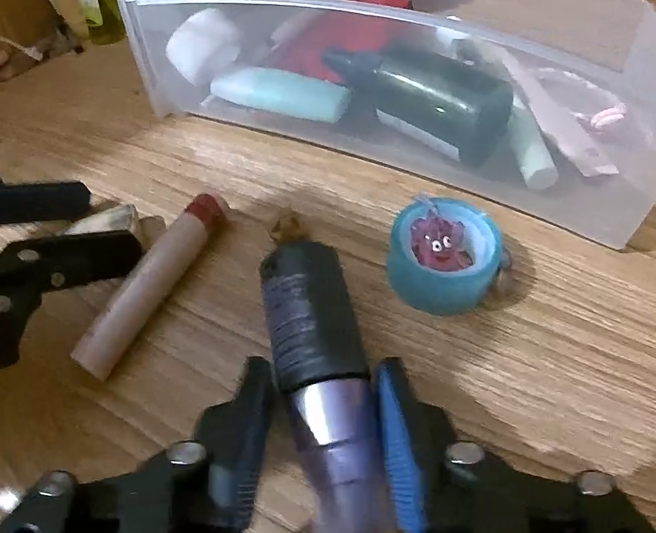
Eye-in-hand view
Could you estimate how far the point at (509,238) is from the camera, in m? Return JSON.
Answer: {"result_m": 0.162}
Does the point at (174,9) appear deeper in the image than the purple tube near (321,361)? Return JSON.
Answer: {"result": true}
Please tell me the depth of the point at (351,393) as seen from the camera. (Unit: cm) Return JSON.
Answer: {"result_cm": 10.4}
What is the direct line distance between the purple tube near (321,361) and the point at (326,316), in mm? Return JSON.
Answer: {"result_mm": 13}
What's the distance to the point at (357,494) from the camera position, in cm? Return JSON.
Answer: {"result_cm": 9.3}
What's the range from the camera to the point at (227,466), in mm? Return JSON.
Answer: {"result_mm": 74}
